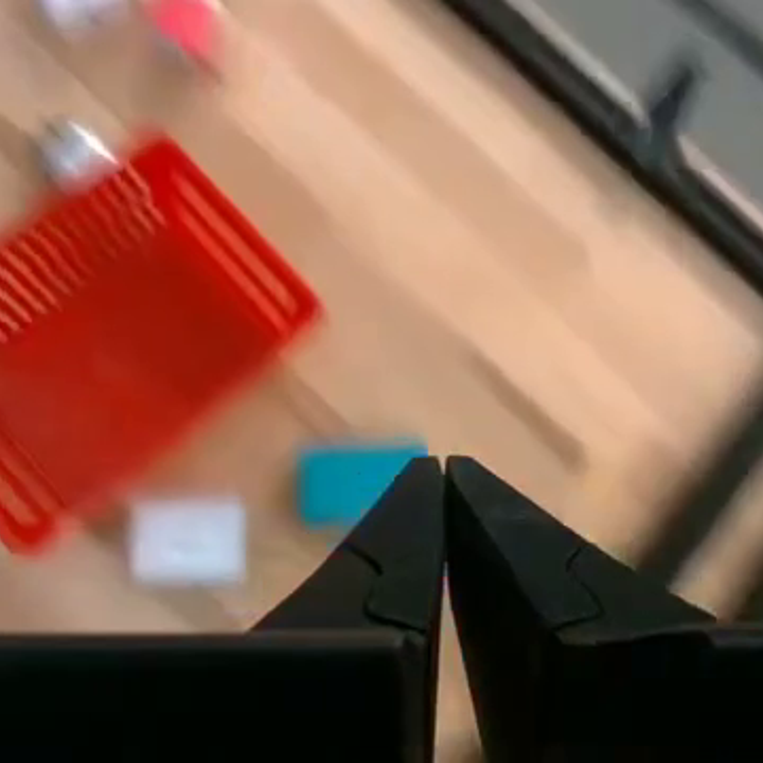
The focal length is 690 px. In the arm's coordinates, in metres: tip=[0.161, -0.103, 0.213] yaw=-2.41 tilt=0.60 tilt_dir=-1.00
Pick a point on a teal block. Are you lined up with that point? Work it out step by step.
Teal block: pixel (348, 469)
Going straight down, the gripper lands at: (359, 519)
Error right in the image ≈ -0.007 m
Error up in the image ≈ 0.022 m
Image right, in the arm's axes = (cos(yaw), sin(yaw)) = (cos(-2.41), sin(-2.41)) = (-0.744, -0.668)
Image up, in the arm's axes = (-sin(yaw), cos(yaw)) = (0.668, -0.744)
Move = error right × image right + error up × image up = -0.007 × (-0.744, -0.668) + 0.022 × (0.668, -0.744) = (0.020, -0.012) m
Goal = tip + move = (0.161, -0.103) + (0.020, -0.012) = (0.181, -0.115) m
Length of the move = √(0.020² + (-0.012)²) = 0.023 m
Lined up (within 0.02 m)? 0.023 ≥ 0.02, so no
